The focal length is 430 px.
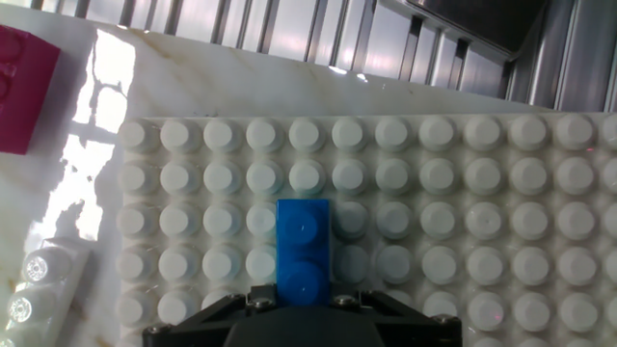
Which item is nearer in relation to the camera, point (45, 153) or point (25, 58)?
point (25, 58)

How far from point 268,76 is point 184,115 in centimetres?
7.7

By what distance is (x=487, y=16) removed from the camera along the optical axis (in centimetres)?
34.5

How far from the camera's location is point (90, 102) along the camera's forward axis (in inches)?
14.45

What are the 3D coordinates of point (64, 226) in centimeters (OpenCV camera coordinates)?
(-20.4, 4.7, 36.2)

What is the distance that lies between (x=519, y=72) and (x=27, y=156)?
1.357ft

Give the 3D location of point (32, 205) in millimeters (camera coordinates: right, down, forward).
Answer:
(-232, 30, 364)

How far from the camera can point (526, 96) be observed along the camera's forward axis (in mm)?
357

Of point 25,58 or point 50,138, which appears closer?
point 25,58

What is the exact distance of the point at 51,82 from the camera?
369 mm

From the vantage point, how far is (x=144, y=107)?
1.197ft

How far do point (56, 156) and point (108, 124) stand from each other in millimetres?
51

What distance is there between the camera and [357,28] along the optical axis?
365mm

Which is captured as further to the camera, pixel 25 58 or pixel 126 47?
pixel 126 47

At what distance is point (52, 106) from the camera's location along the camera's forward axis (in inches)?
14.49

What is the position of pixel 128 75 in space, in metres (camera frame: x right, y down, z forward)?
(-0.153, -0.079, 0.367)

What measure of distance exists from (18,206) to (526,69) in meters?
0.435

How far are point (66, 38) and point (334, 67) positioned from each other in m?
0.229

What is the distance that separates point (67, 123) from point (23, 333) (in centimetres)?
16.6

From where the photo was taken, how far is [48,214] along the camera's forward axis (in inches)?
14.29

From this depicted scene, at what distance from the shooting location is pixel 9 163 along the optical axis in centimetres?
36.7
